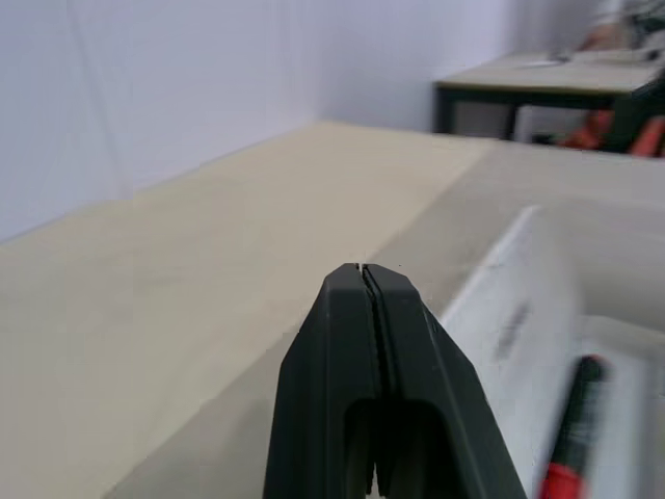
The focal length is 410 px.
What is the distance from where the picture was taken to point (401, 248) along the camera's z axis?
0.414m

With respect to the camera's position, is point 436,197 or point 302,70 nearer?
point 436,197

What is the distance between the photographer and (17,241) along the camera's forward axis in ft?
1.528

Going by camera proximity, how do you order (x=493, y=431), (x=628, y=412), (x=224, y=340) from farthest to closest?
1. (x=224, y=340)
2. (x=628, y=412)
3. (x=493, y=431)

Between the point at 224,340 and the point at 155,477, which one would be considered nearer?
the point at 155,477

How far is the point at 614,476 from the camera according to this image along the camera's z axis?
195mm

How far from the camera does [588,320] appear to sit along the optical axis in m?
0.288

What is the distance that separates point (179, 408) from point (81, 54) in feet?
1.544

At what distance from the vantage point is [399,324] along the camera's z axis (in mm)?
68

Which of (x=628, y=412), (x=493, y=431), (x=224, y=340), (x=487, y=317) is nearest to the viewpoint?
(x=493, y=431)

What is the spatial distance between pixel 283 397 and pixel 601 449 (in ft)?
0.717

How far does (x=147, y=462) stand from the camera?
216 mm

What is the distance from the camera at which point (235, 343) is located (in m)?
0.303

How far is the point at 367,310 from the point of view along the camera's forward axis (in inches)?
2.84

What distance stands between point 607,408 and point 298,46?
2.514ft

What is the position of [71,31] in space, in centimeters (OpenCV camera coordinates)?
(-31.1, -26.3, 48.3)

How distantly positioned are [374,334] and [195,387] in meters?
0.230

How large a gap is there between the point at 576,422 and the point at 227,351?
0.219 metres

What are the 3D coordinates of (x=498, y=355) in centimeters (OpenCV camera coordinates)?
(7.1, 4.4, 17.4)

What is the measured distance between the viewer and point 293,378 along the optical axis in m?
0.065

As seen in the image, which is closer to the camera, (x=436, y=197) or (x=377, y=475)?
(x=377, y=475)

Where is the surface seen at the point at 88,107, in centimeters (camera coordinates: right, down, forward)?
(-30.8, -18.3, 51.4)
